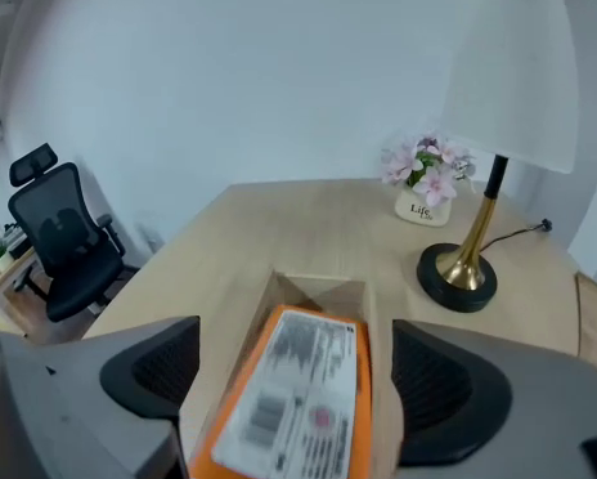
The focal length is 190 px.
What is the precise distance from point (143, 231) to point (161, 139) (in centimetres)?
69.1

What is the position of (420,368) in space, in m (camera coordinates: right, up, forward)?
(0.045, -0.049, 0.059)

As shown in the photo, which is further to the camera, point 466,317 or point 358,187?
point 358,187

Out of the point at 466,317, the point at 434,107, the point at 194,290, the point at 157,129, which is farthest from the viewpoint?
the point at 157,129

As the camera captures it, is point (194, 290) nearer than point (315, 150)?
Yes

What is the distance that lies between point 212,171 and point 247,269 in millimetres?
578

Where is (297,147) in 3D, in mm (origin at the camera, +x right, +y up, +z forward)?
(-2, 321, 636)

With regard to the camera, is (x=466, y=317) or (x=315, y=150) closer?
(x=466, y=317)

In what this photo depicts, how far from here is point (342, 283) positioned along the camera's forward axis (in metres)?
0.234

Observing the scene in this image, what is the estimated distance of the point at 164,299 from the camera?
1.066ft

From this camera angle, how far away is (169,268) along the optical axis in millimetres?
394

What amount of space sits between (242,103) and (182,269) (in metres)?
0.575

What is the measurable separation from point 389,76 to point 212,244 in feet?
2.281

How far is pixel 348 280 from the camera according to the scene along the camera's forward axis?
0.232m

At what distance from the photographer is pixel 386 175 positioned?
414 millimetres

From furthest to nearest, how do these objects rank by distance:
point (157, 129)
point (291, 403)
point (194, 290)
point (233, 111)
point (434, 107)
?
1. point (157, 129)
2. point (233, 111)
3. point (434, 107)
4. point (194, 290)
5. point (291, 403)

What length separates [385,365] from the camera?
0.677ft

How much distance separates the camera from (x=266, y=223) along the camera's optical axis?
49.6cm

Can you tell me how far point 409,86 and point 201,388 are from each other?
2.758ft

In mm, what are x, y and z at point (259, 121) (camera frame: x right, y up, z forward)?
(-138, 410, 605)

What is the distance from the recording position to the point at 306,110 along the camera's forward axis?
0.558 meters

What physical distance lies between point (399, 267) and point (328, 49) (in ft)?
2.086

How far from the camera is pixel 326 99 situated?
1.729 feet
